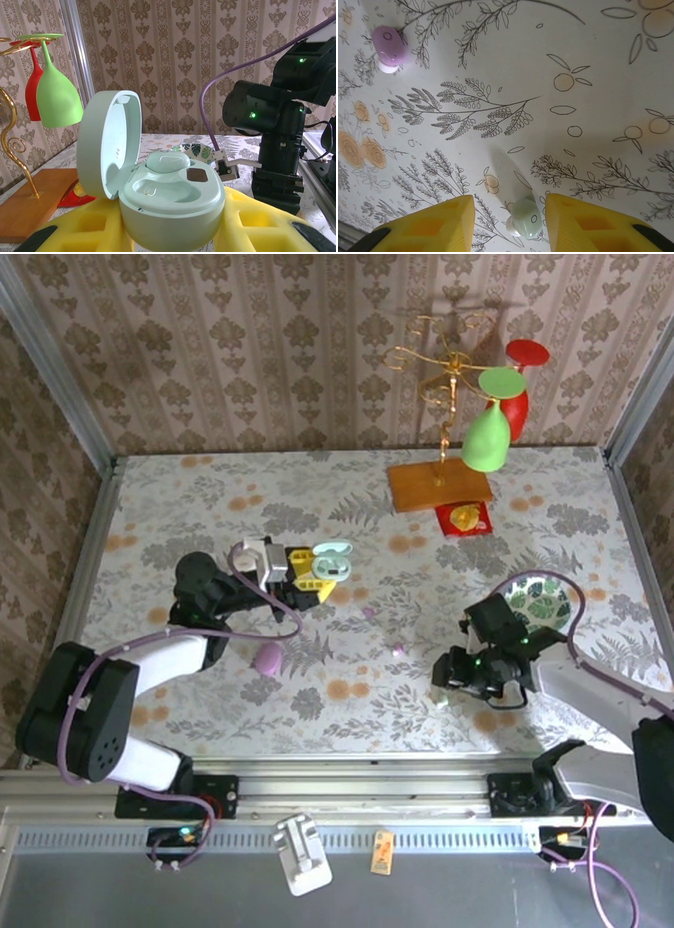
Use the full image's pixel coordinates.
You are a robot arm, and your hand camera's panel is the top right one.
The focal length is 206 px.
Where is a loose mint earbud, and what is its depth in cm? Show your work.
Position in the image: (525, 218)
Endpoints: (520, 236), (533, 200)
Apparent size = sqrt((533 - 520)**2 + (236 - 200)**2) = 38 px
Actual size ~ 1.9 cm
Distance from the camera = focal length * actual size / apparent size = 206 * 1.9 / 38 = 10.3 cm
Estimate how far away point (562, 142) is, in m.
0.097
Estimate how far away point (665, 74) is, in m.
0.072
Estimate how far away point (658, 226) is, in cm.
9.0
